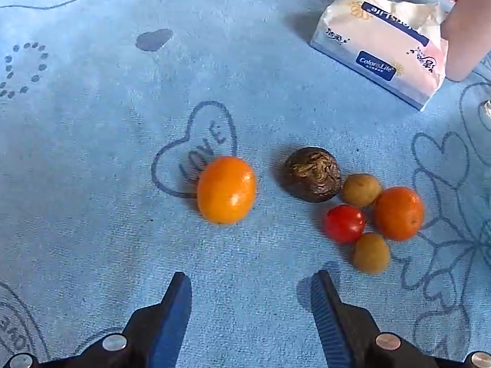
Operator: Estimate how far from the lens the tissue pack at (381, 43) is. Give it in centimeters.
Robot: 25.3 cm
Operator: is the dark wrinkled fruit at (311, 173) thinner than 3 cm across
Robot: no
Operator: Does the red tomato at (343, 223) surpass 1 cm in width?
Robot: yes
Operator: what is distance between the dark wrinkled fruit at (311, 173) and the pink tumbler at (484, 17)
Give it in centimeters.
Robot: 25.9 cm
